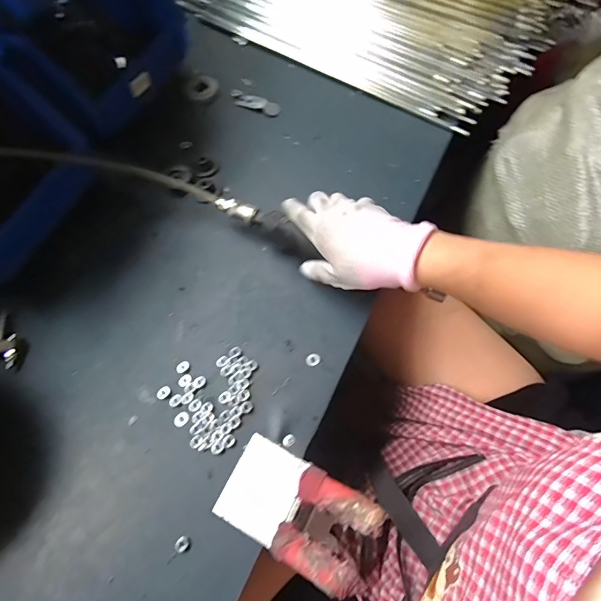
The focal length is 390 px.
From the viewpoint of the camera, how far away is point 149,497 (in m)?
0.357

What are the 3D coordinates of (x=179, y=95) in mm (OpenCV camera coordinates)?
(-174, -294, 556)

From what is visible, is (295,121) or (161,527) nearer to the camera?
(161,527)

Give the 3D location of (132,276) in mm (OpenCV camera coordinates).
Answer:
(-194, -27, 447)

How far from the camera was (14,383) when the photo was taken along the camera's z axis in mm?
402

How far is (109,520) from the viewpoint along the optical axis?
351mm

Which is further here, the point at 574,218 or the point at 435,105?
the point at 435,105

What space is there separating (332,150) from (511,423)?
386mm

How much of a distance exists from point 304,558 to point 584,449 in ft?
0.709

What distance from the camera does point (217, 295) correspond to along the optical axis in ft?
1.435

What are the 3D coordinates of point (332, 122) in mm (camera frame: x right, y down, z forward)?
(43, -241, 525)

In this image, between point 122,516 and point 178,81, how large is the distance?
55.3 cm

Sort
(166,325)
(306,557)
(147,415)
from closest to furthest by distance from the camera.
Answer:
(306,557) → (147,415) → (166,325)

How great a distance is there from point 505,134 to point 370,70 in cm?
20.5

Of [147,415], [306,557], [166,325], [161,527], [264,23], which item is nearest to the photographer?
[306,557]

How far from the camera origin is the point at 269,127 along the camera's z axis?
1.726 feet

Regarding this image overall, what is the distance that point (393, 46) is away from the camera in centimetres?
54.5

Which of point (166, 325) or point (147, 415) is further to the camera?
point (166, 325)

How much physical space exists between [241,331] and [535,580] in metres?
0.310

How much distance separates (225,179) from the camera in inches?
19.84

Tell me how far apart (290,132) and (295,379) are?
333mm

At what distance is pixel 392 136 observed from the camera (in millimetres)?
517

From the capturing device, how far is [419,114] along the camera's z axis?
1.708 ft
